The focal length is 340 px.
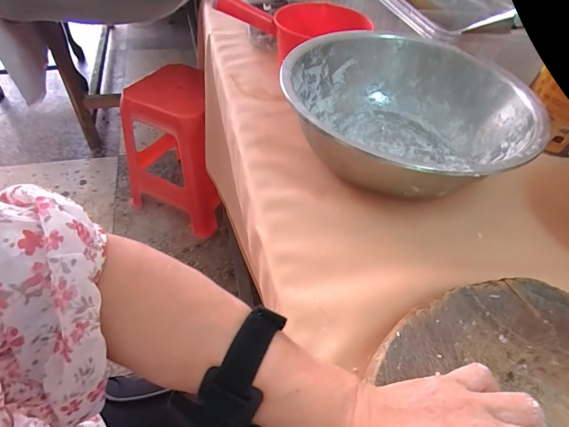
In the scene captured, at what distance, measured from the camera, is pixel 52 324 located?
0.185m

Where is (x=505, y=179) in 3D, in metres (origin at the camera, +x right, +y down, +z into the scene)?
(0.321, -0.049, 0.490)

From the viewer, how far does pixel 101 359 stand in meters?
0.177

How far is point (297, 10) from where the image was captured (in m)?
0.646

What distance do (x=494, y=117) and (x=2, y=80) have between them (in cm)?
213.8

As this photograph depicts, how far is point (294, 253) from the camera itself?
38.5 centimetres

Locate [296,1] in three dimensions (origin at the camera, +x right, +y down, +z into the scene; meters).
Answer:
(0.022, -0.403, 0.643)

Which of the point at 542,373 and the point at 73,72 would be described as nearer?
the point at 542,373

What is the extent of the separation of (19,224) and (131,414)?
273 millimetres

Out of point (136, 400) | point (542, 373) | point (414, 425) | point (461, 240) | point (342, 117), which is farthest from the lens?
point (342, 117)

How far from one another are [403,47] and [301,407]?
1.877 feet

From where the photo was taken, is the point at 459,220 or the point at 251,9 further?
the point at 251,9

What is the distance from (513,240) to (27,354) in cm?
49.1

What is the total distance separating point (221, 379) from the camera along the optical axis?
195 mm

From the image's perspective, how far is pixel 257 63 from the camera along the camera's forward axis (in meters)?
0.694

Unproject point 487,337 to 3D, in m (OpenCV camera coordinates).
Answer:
(0.177, 0.108, 0.296)

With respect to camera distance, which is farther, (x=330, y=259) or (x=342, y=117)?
(x=342, y=117)

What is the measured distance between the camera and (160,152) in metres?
1.388

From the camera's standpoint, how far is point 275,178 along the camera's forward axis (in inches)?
18.26

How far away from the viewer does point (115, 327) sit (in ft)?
0.647

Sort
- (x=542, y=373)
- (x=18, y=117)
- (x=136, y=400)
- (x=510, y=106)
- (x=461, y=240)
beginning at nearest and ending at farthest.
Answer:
1. (x=542, y=373)
2. (x=136, y=400)
3. (x=461, y=240)
4. (x=510, y=106)
5. (x=18, y=117)

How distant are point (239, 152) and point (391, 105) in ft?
0.963

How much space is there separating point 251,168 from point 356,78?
10.64 inches
